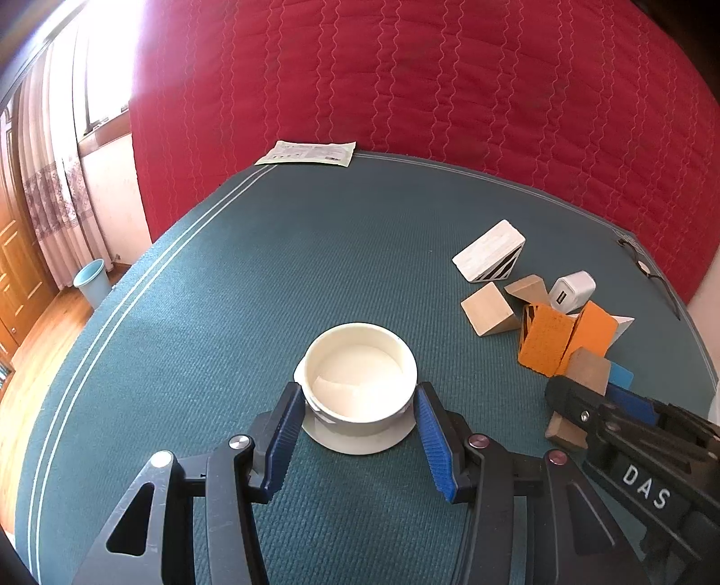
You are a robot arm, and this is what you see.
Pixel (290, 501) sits 9.9 centimeters from the camera.
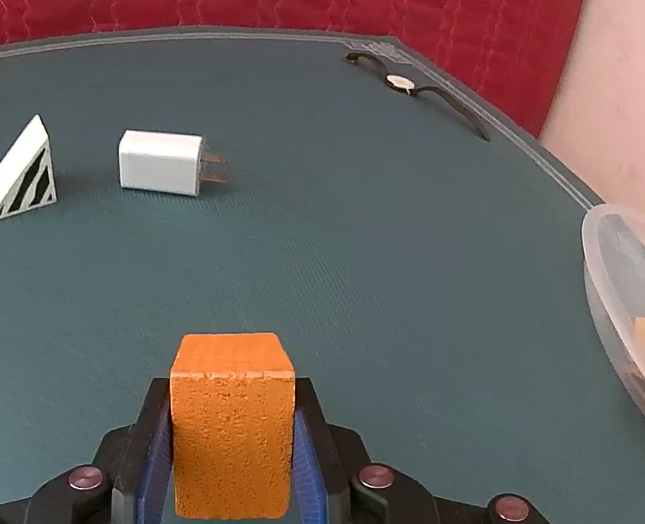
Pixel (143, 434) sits 8.7 centimeters from the camera.
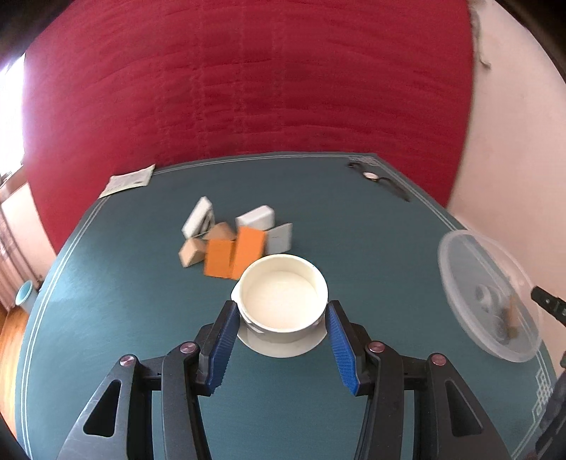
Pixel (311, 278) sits 12.9 centimeters from the camera.
